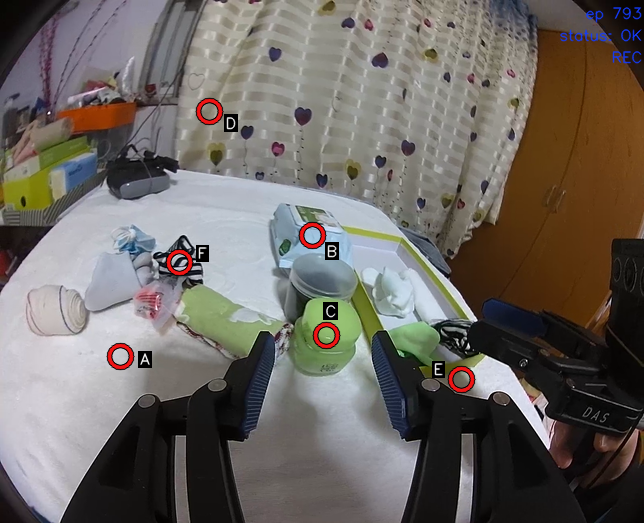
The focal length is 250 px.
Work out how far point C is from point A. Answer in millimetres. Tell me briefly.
roughly 190 mm
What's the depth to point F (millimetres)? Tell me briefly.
It's 220 mm away.
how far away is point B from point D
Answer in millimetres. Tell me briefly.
Just about 584 mm.
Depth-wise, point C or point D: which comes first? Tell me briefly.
It's point C.
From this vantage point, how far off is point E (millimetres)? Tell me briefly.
Approximately 253 mm.
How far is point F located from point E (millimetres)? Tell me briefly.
They're about 348 mm apart.
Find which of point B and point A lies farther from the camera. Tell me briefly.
Farther: point B
